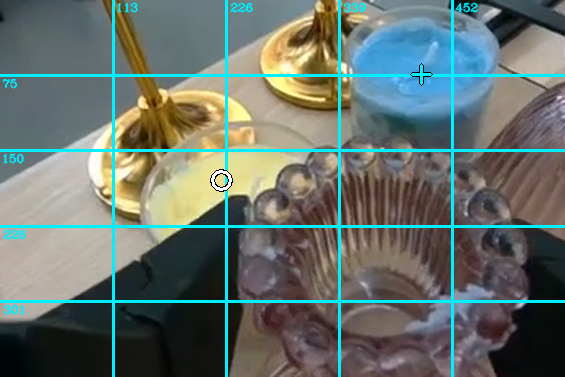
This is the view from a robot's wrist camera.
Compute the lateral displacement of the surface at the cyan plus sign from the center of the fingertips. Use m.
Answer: 0.030 right
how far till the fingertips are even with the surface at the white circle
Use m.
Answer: 0.044
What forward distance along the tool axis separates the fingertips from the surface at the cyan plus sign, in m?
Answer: 0.081
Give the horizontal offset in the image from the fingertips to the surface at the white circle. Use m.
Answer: 0.035 left
